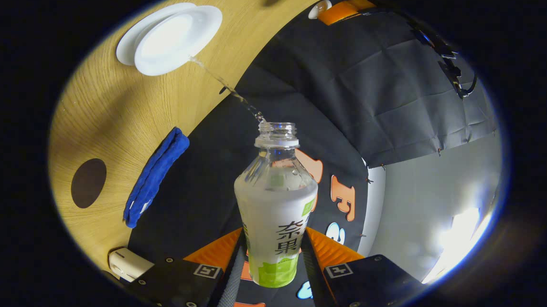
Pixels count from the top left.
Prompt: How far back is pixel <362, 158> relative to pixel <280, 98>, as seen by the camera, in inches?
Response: 15.9

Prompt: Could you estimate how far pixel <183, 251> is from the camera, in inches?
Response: 12.8

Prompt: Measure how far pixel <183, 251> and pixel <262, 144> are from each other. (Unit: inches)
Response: 20.1

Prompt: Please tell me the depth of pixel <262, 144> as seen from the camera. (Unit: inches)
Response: 3.6

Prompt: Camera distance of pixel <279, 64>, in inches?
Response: 26.5

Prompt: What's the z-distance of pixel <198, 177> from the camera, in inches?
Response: 18.3

